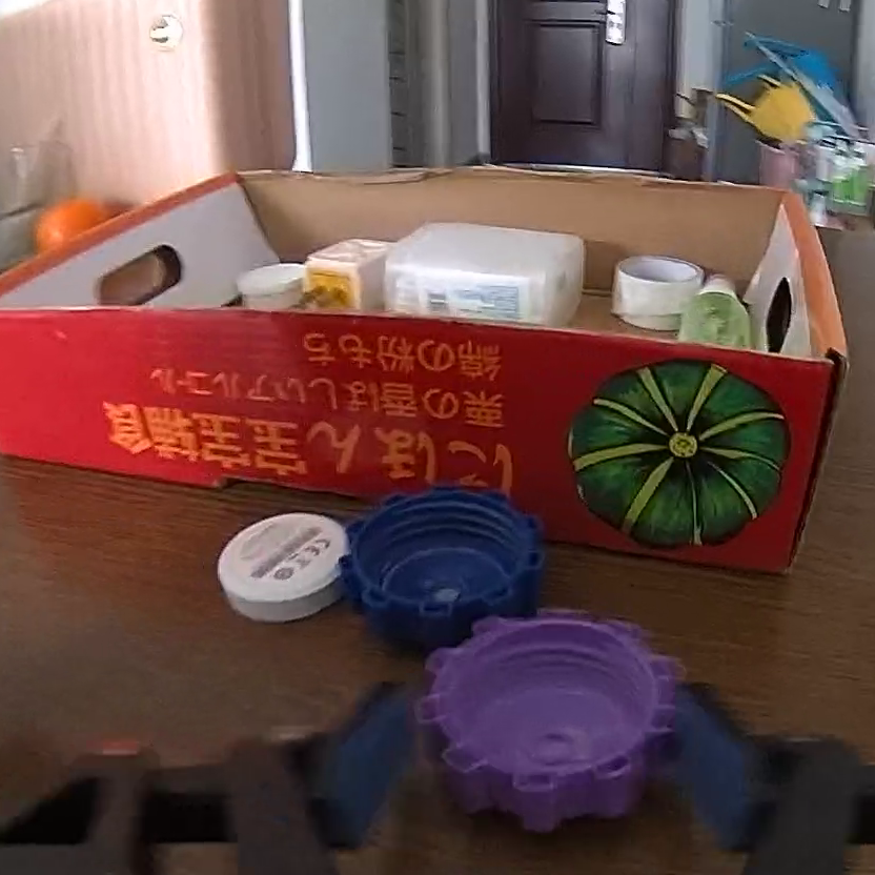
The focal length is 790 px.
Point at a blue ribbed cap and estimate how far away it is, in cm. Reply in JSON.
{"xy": [447, 562], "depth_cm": 20.6}
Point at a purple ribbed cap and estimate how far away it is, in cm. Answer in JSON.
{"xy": [547, 719], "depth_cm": 14.5}
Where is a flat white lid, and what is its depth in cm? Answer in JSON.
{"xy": [284, 567], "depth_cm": 20.9}
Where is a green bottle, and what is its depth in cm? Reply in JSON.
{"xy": [715, 314], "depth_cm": 30.7}
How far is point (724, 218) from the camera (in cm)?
36.9
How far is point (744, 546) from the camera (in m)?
0.217
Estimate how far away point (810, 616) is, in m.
0.209
